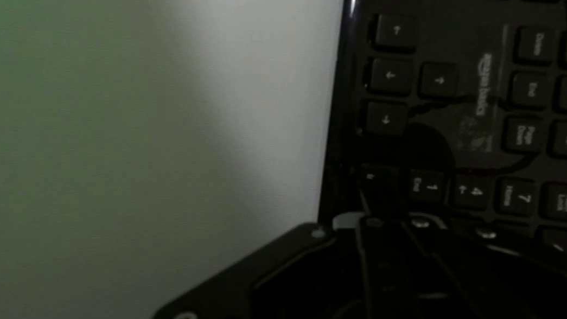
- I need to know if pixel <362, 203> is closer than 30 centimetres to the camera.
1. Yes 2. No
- 1.
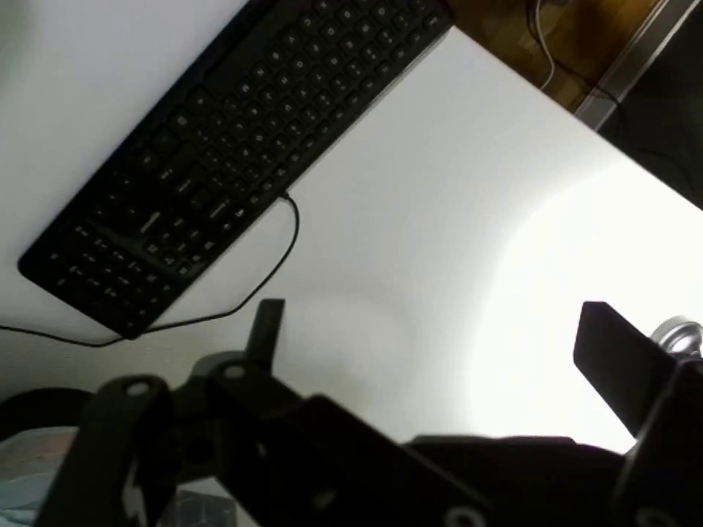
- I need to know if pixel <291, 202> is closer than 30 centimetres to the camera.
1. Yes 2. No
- 2.
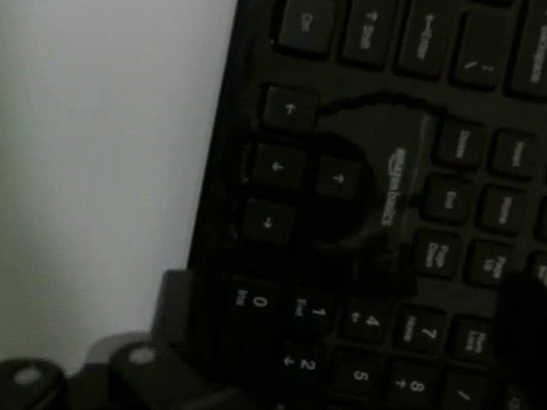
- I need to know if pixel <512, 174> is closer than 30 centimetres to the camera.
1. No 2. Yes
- 2.
